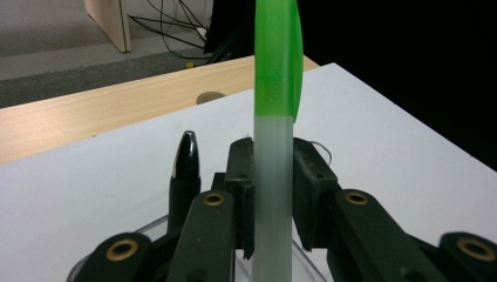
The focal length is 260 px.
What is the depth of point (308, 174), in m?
0.079
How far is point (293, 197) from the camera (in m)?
0.090
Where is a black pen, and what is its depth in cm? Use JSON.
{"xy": [185, 178], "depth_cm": 8.4}
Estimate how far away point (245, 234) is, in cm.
7.6
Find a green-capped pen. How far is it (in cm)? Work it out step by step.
Pixel: (278, 33)
Opposite edges: (255, 140), (292, 141)
Span in the image = sqrt((292 - 255)^2 + (141 - 140)^2) = 37 px
Physical span ≈ 1.3 cm
Depth = focal length * physical span / span in the image = 260 * 1.3 / 37 = 9.1 cm
